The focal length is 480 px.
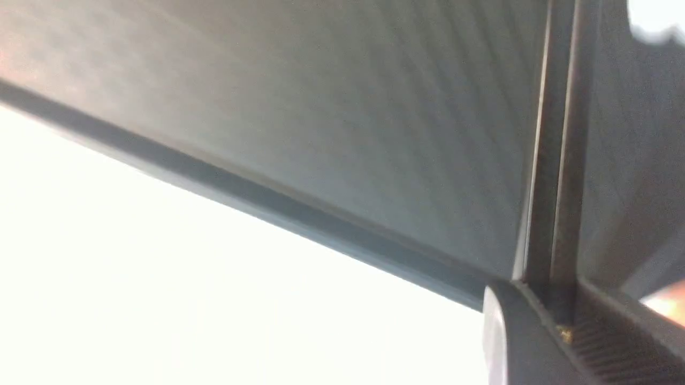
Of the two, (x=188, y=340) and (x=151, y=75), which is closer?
(x=151, y=75)

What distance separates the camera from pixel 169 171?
0.227 meters

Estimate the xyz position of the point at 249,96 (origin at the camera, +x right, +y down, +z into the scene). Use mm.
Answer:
(-44, -45, 209)

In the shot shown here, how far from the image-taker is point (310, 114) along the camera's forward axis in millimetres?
210

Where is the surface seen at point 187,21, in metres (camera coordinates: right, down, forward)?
(-0.068, -0.074, 0.200)

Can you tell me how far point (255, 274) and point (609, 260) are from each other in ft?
0.544

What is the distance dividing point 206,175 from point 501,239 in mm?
138

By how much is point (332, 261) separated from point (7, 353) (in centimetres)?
18.1

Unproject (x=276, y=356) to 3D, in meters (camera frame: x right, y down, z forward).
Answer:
(-0.039, 0.080, 0.251)

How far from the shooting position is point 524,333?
8.9 cm

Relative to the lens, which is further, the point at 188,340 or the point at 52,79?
the point at 188,340

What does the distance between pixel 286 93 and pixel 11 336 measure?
196mm

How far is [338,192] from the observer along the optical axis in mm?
220

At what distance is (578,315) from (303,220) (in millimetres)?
145

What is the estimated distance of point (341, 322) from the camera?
0.798ft

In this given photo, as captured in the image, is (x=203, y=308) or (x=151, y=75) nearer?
(x=151, y=75)

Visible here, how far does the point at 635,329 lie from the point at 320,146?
0.490 ft

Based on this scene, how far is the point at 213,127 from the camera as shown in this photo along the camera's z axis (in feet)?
0.706

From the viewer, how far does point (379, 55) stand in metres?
0.200

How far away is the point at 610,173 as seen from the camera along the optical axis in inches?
8.15

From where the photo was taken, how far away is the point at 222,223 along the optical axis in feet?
0.768
